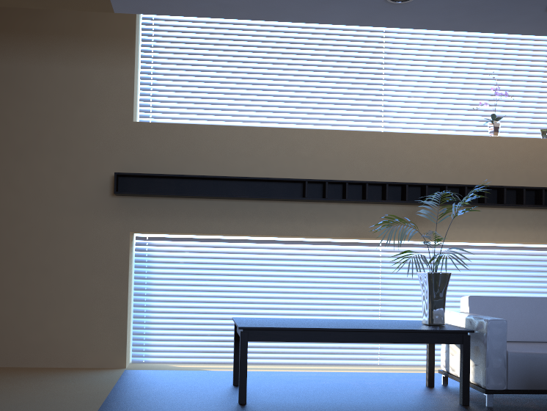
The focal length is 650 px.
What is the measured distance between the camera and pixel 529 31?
5426 millimetres

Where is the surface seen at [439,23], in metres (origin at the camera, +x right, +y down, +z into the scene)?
(1.31, -1.43, 5.27)

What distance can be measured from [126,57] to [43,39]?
2.81 ft

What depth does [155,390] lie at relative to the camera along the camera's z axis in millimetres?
5430

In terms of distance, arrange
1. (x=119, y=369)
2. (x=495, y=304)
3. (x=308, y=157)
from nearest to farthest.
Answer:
(x=495, y=304) < (x=119, y=369) < (x=308, y=157)

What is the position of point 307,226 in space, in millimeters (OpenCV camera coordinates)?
(357, 222, 6854)

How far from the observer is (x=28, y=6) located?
5015 mm

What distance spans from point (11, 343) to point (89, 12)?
3.48 metres

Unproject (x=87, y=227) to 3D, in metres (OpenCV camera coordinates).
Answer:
(-1.90, 0.23, 6.58)

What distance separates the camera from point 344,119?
737cm

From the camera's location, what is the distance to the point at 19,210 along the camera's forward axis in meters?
6.52

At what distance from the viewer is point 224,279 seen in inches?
277

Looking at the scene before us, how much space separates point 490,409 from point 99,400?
3.07 meters

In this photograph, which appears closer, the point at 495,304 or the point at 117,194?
the point at 495,304

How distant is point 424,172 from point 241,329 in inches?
117

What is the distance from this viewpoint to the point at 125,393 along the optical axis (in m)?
5.24

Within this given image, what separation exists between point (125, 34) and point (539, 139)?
457 centimetres

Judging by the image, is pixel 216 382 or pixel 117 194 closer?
pixel 216 382

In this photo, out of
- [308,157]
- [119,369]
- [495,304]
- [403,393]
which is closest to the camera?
[403,393]

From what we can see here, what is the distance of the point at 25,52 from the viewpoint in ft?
21.9

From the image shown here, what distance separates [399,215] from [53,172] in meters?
3.63

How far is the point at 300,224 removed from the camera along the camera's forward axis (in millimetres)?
6850

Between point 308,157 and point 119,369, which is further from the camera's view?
point 308,157
